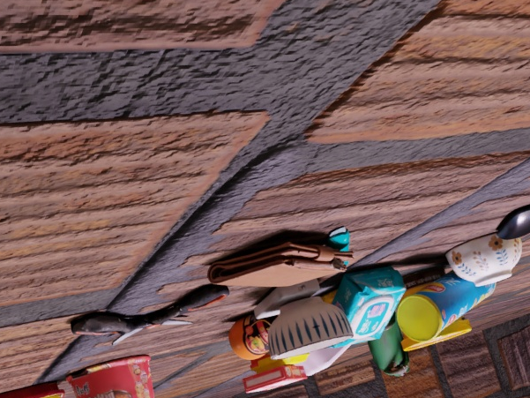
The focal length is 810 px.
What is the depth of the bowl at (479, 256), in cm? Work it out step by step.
Edge pixels: (450, 267), (522, 243)
Actual size parallel to the image plane ≈ 11.3 cm
Size in pixels = √((522 − 450)² + (267 − 243)²) = 76 px
Distance = focal length × actual size / size in pixels = 810 × 11.3 / 76 = 120.4 cm
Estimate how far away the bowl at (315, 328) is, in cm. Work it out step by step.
Edge pixels: (268, 336), (345, 315)
Actual size parallel to the image plane ≈ 10.9 cm
Size in pixels = √((345 − 268)² + (336 − 315)²) = 80 px
Distance = focal length × actual size / size in pixels = 810 × 10.9 / 80 = 110.4 cm
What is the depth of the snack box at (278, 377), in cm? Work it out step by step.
Edge pixels: (244, 387), (304, 370)
Actual size parallel to the image plane ≈ 10.8 cm
Size in pixels = √((304 − 244)² + (387 − 370)²) = 62 px
Distance = focal length × actual size / size in pixels = 810 × 10.8 / 62 = 141.1 cm
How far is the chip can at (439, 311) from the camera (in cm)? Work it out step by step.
Edge pixels: (416, 341), (492, 283)
Actual size parallel to the image plane ≈ 14.6 cm
Size in pixels = √((492 − 416)² + (341 − 283)²) = 96 px
Distance = focal length × actual size / size in pixels = 810 × 14.6 / 96 = 123.2 cm
